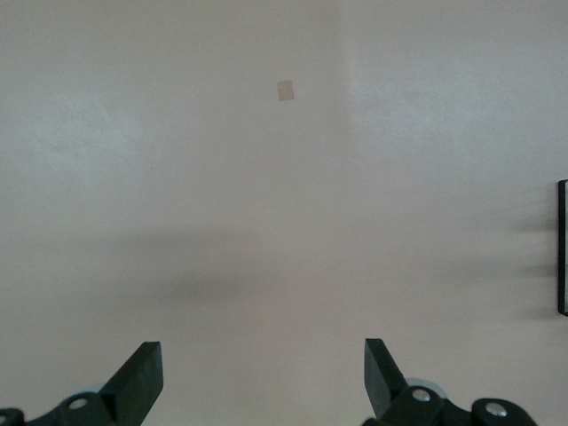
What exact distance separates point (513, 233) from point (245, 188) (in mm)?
443

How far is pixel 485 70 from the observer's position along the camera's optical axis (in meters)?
0.521

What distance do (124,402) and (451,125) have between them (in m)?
0.562

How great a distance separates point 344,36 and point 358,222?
11.35 inches

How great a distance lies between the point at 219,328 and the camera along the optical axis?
600 mm

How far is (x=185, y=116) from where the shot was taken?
0.549 metres

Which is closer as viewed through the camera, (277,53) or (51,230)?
(277,53)

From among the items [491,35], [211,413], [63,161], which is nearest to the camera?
[491,35]

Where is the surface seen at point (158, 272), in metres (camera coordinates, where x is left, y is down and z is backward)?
(0.220, 0.096, -0.589)

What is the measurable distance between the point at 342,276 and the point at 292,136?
0.245m

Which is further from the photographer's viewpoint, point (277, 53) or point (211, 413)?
point (211, 413)

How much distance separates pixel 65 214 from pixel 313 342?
47.8 centimetres

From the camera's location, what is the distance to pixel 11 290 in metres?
0.604

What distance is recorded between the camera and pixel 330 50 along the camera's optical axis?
0.526 meters

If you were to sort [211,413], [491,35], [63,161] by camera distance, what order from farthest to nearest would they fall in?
[211,413] → [63,161] → [491,35]

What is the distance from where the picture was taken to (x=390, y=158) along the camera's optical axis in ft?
1.793

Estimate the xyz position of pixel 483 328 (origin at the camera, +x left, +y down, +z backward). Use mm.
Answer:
(-335, 191, -581)

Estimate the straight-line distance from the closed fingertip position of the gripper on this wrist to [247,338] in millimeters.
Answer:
465

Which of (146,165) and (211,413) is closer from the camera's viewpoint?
(146,165)

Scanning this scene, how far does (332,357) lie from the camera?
1.967ft

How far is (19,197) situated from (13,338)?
0.259 metres

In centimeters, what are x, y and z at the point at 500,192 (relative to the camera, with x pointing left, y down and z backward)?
(-34.2, -4.0, -54.7)

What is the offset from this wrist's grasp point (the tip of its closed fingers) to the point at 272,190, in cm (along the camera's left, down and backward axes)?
(1.2, -10.5, -39.7)

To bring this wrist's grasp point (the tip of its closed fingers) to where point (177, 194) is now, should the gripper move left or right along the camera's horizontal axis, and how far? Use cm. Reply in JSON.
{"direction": "left", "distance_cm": 16.9}

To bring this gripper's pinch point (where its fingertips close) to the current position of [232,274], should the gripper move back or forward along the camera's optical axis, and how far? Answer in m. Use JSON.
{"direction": "forward", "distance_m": 0.420}

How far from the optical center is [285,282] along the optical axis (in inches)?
22.95

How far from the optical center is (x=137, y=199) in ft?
1.874
